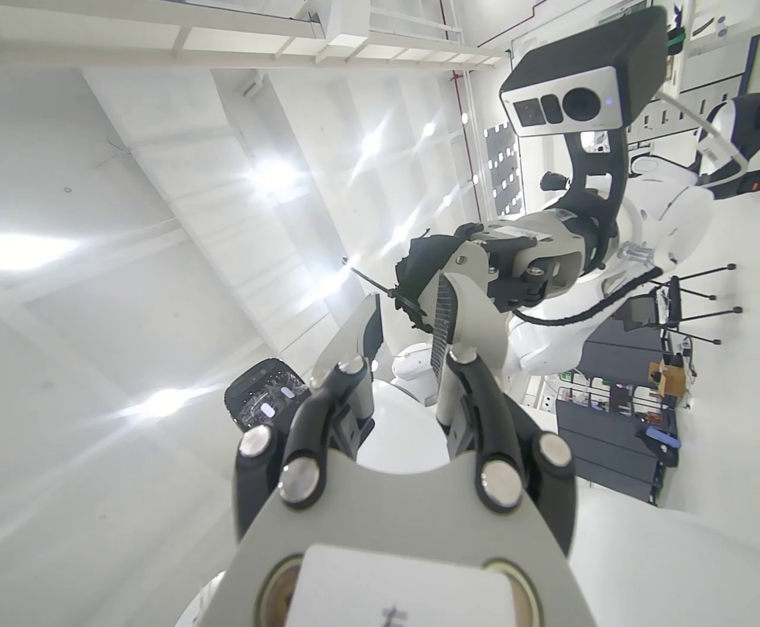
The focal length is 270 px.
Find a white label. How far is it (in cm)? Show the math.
Position in the image: (344, 586)
Edges: (297, 586), (509, 586)
Size in pixels = 509 - 297 = 212 px
Real size ≈ 3.5 cm
Distance = focal length · real size / size in pixels = 270 · 3.5 / 212 = 4.5 cm
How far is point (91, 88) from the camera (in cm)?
271.3
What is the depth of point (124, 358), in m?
3.045
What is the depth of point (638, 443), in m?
3.834
